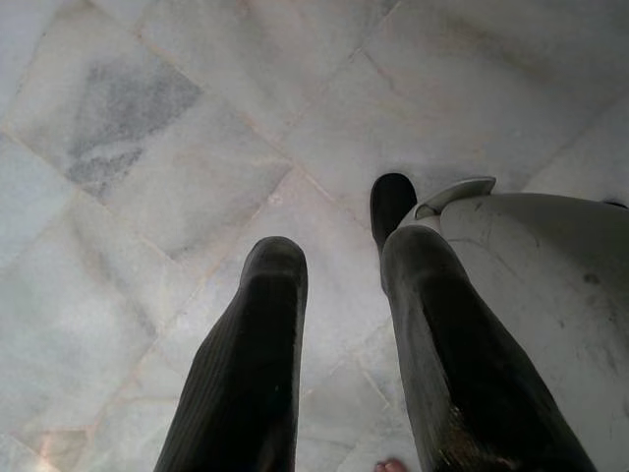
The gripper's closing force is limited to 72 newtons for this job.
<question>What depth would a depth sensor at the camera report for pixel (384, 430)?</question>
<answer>Looks like 657 millimetres.</answer>
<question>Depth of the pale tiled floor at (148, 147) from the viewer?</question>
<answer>Roughly 625 millimetres.</answer>
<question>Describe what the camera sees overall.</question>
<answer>The camera looks down at a pale, marbled floor with two dark gripper fingers reaching in from the bottom. On the right is a scuffed, light grey rounded object with a dark rounded piece near its edge. A bit of what looks like a bare foot shows at the bottom edge.</answer>
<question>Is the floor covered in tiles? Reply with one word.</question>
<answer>Yes</answer>
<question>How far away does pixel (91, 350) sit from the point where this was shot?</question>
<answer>680 millimetres or so.</answer>
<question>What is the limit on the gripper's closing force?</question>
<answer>72 newtons</answer>
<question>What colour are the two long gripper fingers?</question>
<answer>Black or dark grey</answer>
